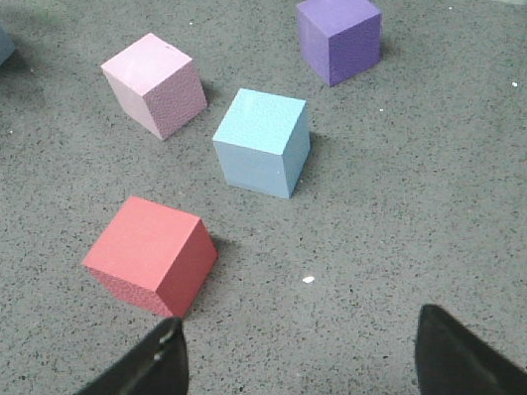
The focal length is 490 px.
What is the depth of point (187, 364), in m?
0.113
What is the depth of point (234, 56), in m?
0.533
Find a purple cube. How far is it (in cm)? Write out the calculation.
Location: (337, 22)
Endpoints: (302, 51), (380, 13)
Apparent size = √((380 − 302)² + (51 − 13)²) = 87 px
Real size ≈ 8.6 cm
Depth = focal length × real size / apparent size = 490 × 8.6 / 87 = 48.4 cm
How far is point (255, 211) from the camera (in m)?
0.421
